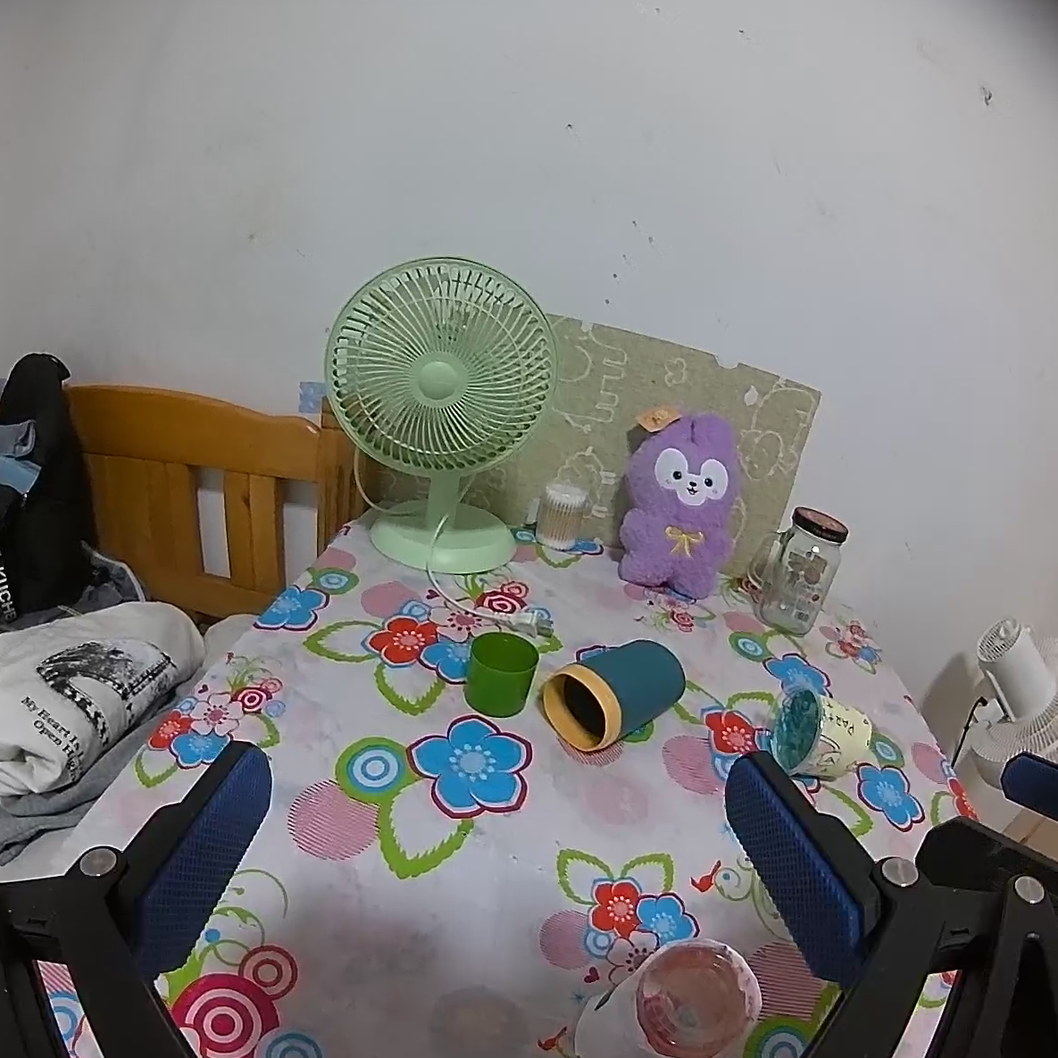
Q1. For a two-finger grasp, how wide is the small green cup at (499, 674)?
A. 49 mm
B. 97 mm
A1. A

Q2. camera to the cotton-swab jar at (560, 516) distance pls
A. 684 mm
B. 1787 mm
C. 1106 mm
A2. A

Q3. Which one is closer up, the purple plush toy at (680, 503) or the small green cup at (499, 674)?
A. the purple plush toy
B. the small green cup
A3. B

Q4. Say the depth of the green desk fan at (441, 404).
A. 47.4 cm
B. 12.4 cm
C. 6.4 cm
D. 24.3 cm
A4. A

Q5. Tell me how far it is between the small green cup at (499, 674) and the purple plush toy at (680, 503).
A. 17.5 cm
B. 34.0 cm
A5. B

